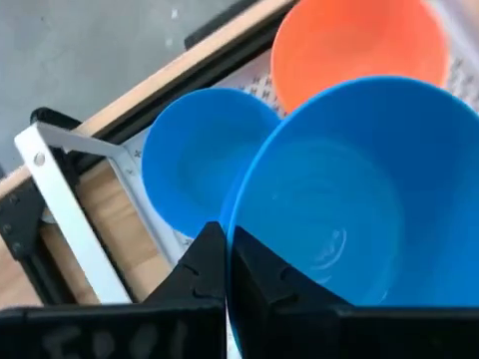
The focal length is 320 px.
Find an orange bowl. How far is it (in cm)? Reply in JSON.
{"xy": [346, 39], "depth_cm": 26.7}
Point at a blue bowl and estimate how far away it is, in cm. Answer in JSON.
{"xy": [211, 130], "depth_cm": 29.0}
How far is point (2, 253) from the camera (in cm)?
31.9
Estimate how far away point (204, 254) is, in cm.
8.0
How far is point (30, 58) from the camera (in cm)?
124.6
